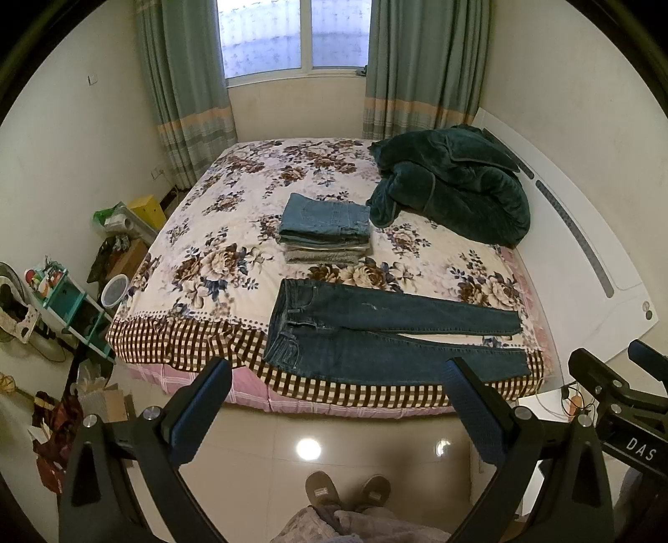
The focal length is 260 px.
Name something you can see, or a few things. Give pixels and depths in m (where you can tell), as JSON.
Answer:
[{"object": "curtains", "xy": [184, 84]}, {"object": "bedspread", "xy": [234, 234], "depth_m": 1.057}, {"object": "jeans", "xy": [376, 330], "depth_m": 0.785}, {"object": "blanket", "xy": [455, 188], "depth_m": 1.055}]

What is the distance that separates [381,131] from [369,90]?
363mm

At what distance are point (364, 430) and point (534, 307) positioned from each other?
3.022ft

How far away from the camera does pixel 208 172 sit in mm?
1489

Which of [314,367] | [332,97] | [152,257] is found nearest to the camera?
[314,367]

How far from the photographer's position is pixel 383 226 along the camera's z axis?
1.105 m

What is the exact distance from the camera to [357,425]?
1016mm

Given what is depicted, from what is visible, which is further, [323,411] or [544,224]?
[544,224]

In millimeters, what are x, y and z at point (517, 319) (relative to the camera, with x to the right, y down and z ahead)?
(710, 145, 811)

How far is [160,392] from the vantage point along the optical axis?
41.35 inches

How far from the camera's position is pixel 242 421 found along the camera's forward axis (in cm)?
99.9

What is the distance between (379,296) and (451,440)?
797mm

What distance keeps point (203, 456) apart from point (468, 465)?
49.13 inches

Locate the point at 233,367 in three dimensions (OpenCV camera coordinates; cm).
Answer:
(-31.0, 25.6, 70.3)

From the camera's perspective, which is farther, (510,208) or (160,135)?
(160,135)

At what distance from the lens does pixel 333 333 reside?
30.42 inches

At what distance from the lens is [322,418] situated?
1033 mm

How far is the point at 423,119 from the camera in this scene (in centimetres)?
164.0
